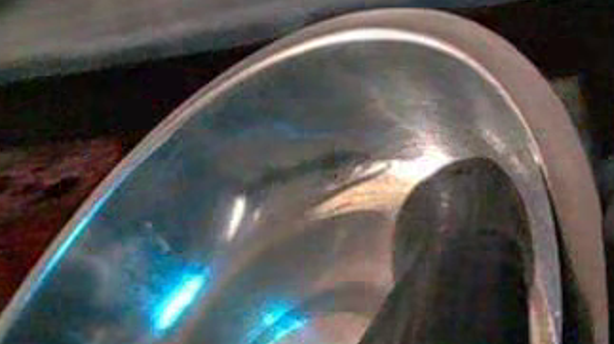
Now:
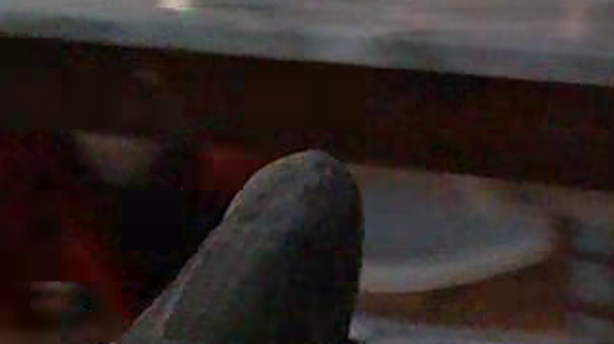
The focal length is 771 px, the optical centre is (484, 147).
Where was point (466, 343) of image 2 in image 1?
hidden
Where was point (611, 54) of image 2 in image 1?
out of view
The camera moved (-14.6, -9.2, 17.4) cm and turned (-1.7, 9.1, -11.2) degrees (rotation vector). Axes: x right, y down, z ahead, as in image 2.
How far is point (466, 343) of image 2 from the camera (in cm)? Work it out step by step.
Match in image 1: hidden, so can't triangulate
Estimated depth ~ 76.4 cm
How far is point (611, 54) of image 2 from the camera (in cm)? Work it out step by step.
Match in image 1: out of view, so can't triangulate
Estimated depth ~ 32.4 cm
